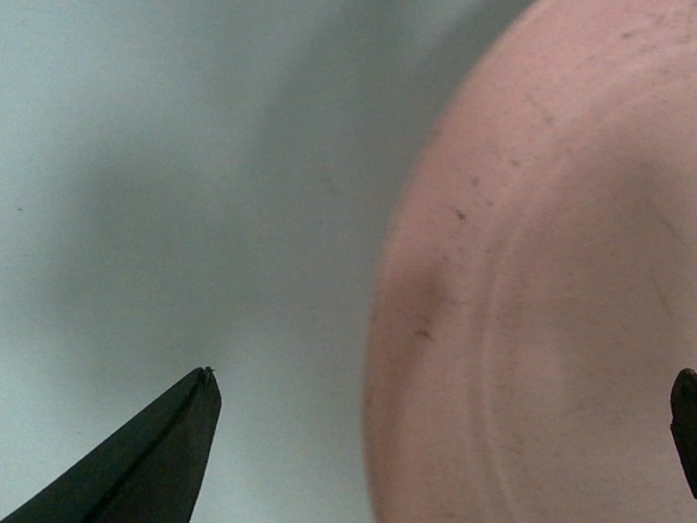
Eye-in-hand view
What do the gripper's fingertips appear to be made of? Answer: Possibly dark plastic or rubber
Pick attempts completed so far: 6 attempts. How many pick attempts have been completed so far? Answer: 6 attempts
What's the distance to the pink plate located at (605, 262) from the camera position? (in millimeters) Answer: 138 millimeters
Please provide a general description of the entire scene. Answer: A round, pinkish dish with a raised rim and small dark marks lies on a pale grey-green surface, extending beyond the right side of the view. Two dark gripper fingertips enter from the lower left and the lower right edge. Soft shadows fall across the surface.
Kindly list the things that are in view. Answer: A pink plate, a pale grey-green surface and two dark gripper fingertips are in view.
